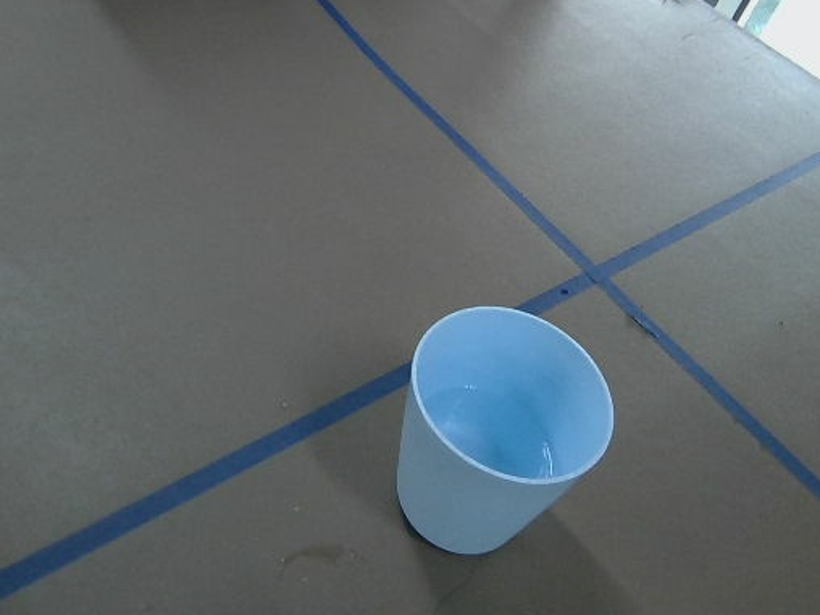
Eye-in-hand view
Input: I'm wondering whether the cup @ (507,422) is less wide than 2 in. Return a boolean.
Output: false
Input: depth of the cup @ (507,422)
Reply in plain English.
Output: The z-distance from the camera to the cup @ (507,422) is 13.3 in.
